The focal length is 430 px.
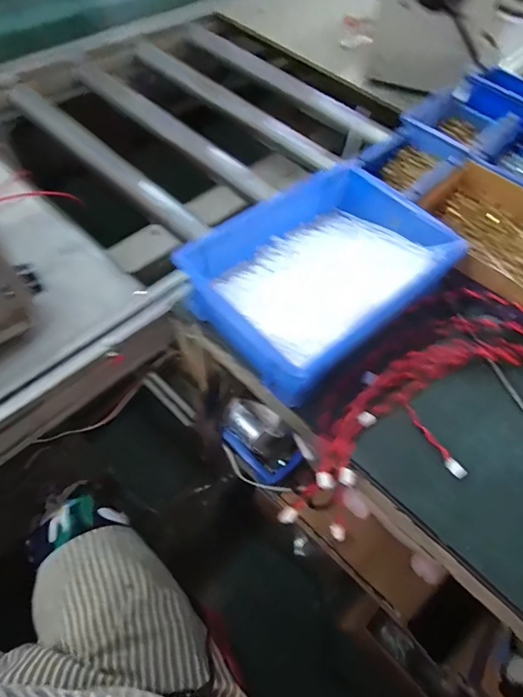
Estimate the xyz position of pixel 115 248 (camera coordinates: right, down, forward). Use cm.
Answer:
(-31.0, -21.2, 91.8)

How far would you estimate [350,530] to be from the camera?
759 millimetres

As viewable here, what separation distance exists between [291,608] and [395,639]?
24.6 cm

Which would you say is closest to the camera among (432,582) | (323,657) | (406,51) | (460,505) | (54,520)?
(460,505)

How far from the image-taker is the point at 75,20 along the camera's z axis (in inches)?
41.78

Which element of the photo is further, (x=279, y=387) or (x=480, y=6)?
(x=480, y=6)

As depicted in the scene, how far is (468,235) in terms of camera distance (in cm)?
60.9

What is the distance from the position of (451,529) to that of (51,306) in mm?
530

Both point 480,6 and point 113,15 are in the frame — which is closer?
point 480,6

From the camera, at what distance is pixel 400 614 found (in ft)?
2.362

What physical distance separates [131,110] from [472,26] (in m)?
0.669

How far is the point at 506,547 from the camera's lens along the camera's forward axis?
426 millimetres

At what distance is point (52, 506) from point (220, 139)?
1.564m

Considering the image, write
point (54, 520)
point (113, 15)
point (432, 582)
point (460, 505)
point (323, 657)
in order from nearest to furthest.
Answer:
point (460, 505), point (54, 520), point (432, 582), point (323, 657), point (113, 15)

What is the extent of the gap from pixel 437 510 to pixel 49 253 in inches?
23.59

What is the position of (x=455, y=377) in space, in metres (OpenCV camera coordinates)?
(0.233, 0.035, 0.519)

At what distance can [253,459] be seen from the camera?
78.3cm

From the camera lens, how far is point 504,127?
66.7 cm

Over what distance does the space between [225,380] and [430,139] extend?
1.812ft

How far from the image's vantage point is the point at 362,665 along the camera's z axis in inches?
40.22

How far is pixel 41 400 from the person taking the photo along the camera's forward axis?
496mm

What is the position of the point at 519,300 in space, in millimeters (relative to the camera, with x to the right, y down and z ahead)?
(317, -59, 529)

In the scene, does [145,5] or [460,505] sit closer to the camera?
[460,505]
